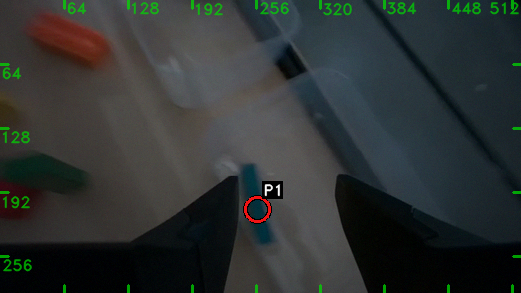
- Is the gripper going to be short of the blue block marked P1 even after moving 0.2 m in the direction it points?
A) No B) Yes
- A
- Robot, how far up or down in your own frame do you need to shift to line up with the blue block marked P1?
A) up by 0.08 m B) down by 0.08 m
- B
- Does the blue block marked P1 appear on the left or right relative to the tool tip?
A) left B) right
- A
